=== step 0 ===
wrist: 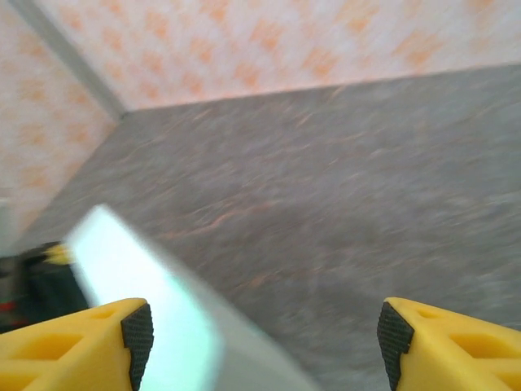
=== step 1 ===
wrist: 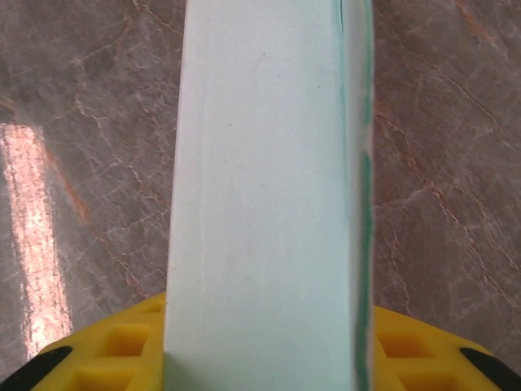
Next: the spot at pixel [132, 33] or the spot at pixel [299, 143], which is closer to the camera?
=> spot at pixel [299, 143]
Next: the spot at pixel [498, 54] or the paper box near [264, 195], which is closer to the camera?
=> paper box near [264, 195]
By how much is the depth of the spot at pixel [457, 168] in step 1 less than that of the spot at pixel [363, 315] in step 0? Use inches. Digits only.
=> 3.4
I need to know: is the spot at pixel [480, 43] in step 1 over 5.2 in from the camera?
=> yep
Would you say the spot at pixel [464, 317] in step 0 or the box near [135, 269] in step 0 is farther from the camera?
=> box near [135, 269] in step 0
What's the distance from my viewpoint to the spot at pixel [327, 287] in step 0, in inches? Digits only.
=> 12.0
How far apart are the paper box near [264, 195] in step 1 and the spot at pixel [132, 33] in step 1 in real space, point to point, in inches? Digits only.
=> 6.6
